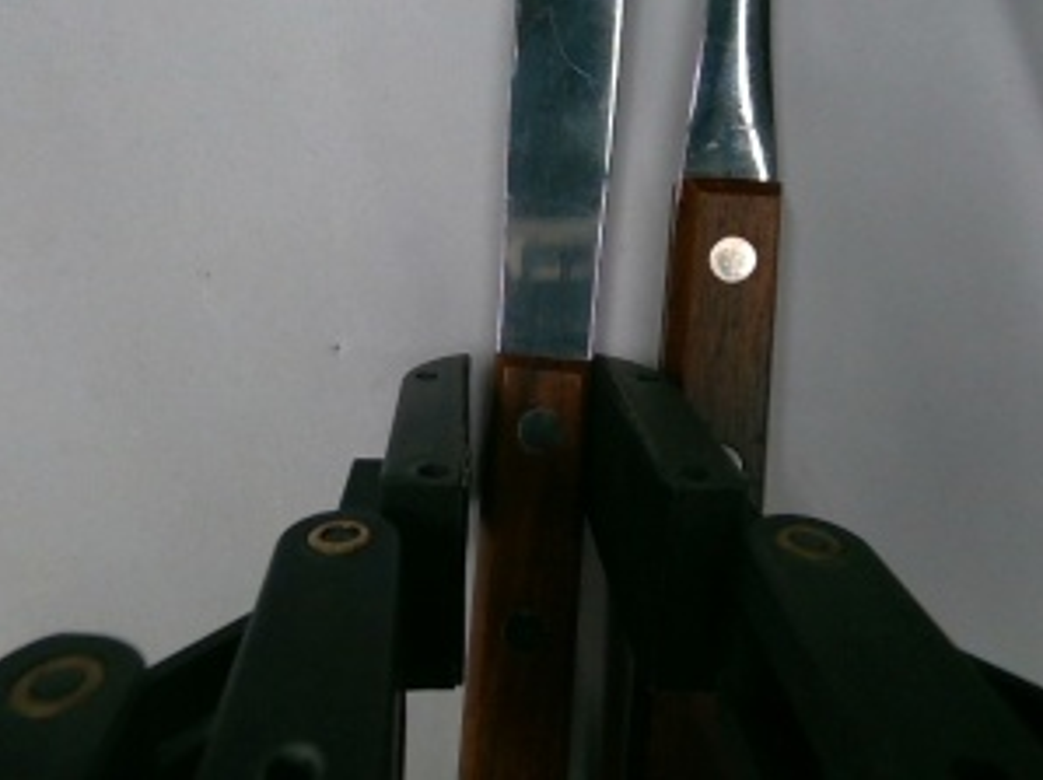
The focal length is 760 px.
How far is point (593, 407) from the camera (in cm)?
8.7
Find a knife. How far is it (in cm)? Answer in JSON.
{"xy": [544, 344], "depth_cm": 8.6}
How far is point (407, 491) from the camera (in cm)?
6.8
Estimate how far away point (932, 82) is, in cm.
10.1
